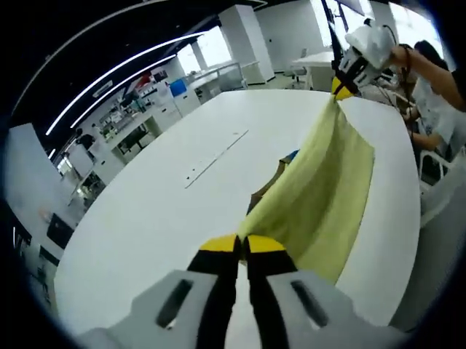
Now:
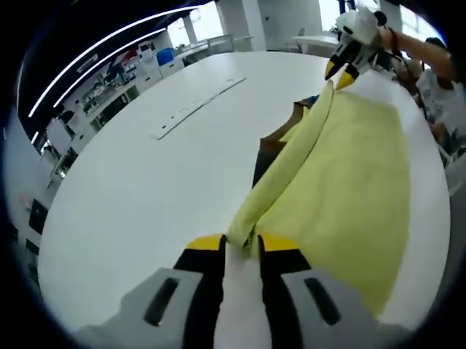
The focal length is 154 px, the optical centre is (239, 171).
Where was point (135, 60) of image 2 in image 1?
[148, 86]
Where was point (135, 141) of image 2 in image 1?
[166, 185]
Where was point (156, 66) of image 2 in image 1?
[170, 98]
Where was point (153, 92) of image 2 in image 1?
[174, 133]
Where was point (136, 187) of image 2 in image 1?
[173, 222]
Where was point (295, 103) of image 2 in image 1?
[281, 160]
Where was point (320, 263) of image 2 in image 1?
hidden
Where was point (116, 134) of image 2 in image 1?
[146, 175]
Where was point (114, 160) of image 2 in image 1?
[150, 199]
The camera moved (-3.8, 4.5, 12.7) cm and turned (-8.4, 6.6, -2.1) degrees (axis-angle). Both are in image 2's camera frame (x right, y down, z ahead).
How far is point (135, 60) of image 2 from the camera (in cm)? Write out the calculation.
Same point in image 1: (148, 86)
Lens distortion: too large to triangulate
Depth ≈ 358.4 cm
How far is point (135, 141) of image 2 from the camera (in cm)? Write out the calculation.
Same point in image 1: (166, 185)
Lens distortion: too large to triangulate
Depth ≈ 30.6 cm
